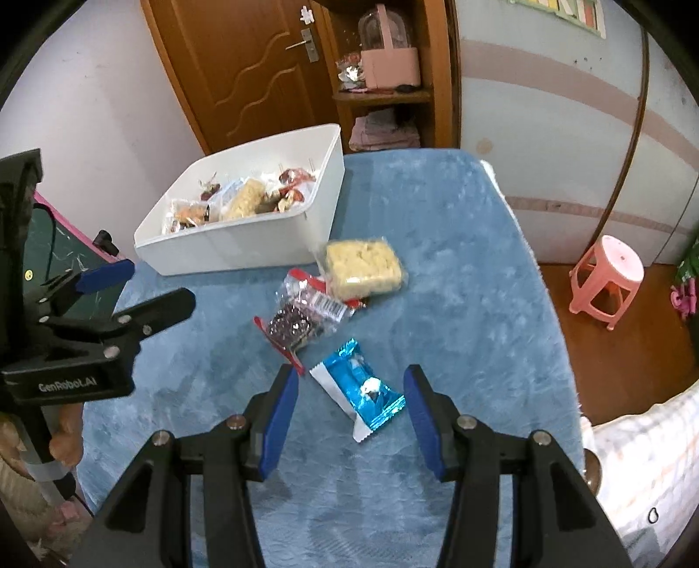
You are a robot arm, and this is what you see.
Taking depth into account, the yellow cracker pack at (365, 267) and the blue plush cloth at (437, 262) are 8.7 cm apart.
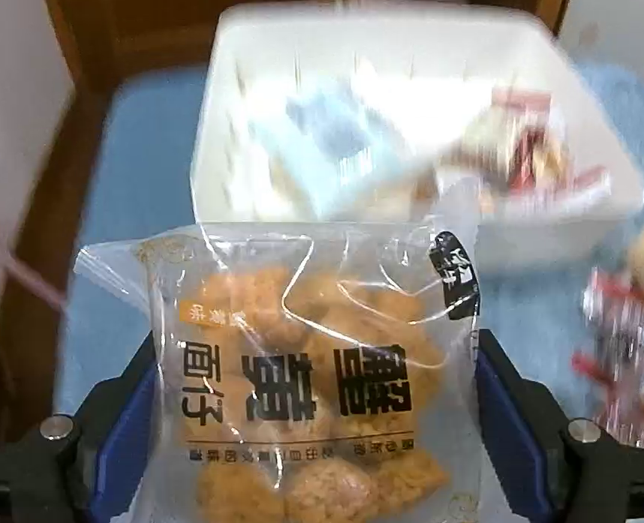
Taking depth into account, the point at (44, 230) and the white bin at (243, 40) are 103.5 cm apart.
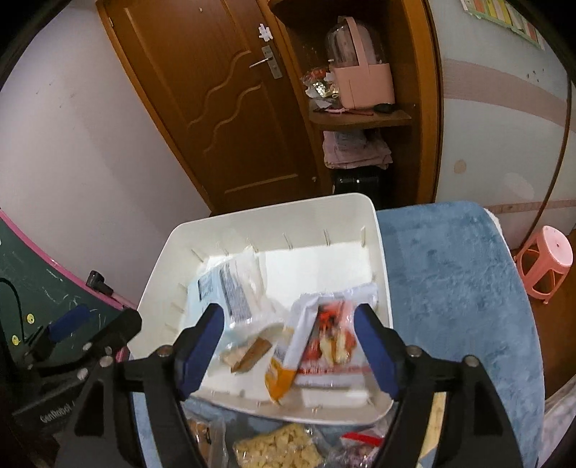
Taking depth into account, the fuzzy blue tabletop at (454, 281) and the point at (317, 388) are 21.5 cm apart.
